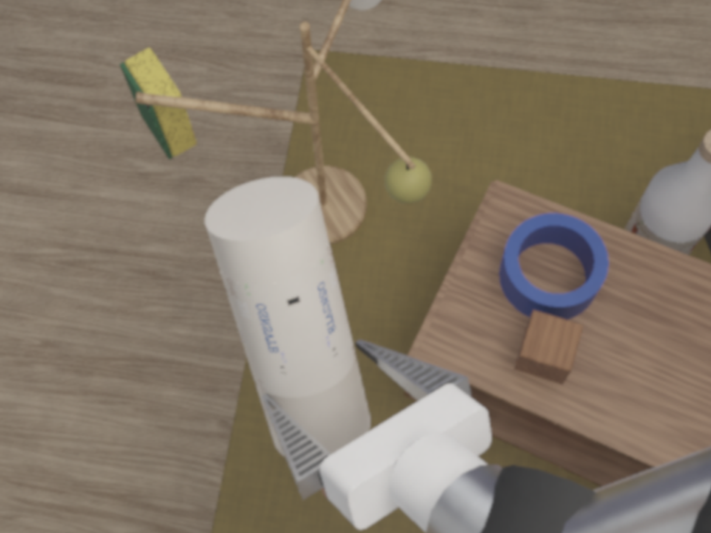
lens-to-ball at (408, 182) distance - 903 mm.
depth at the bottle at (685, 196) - 1054 mm.
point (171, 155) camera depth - 1144 mm.
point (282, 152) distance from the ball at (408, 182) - 1393 mm.
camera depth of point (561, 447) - 1175 mm.
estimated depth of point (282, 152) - 2268 mm.
